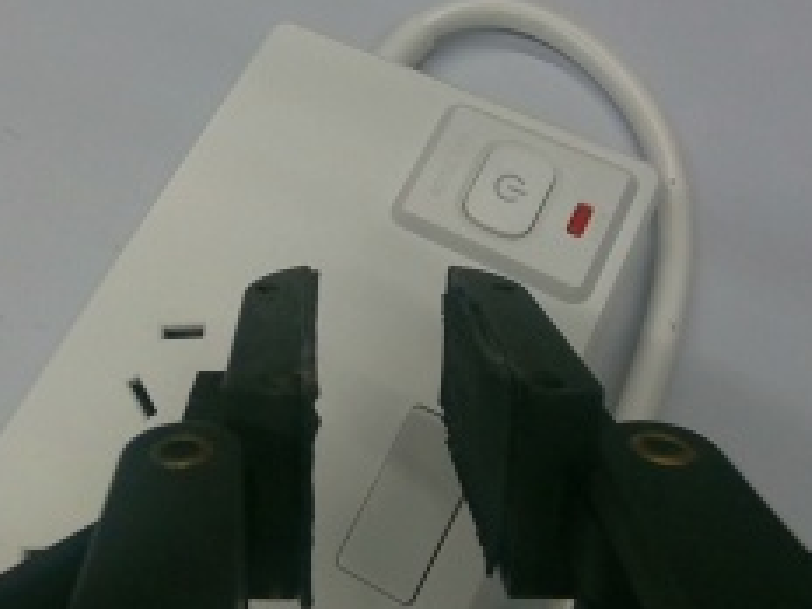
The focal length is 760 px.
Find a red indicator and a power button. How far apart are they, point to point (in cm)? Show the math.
Red indicator: at (579, 218), depth: about 13.6 cm
Power button: at (509, 190), depth: about 13.9 cm
Gap in the image plane: about 1.3 cm
Depth gap = 13.9 - 13.6 = 0.3 cm
Distance = sqrt(gap in the image plane^2 + depth gap^2) = sqrt(1.3^2 + 0.3^2) = 1.3 cm
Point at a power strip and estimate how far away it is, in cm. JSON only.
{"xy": [362, 173], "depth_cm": 14.6}
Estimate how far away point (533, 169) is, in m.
0.140
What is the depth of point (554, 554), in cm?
7.5
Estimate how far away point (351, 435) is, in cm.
12.9
